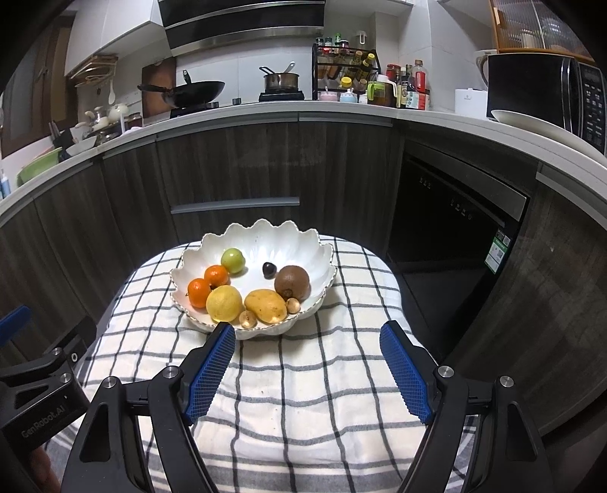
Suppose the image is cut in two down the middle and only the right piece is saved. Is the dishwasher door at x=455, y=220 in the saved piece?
yes
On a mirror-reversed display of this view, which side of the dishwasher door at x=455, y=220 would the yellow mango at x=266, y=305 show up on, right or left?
right
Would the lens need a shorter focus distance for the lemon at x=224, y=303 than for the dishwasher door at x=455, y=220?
yes
